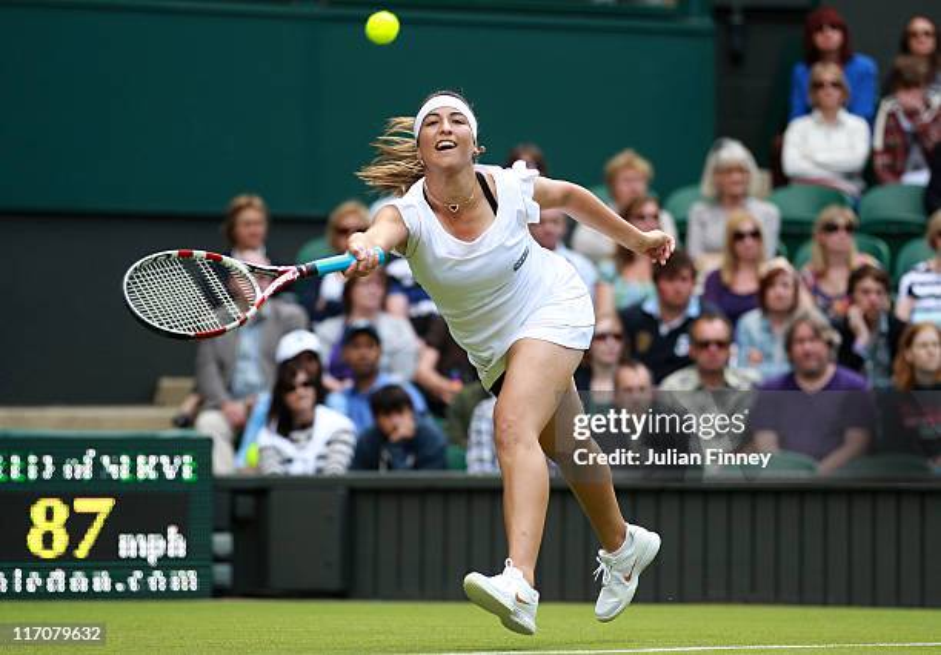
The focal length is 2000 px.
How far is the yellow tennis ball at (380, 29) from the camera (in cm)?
1150.0
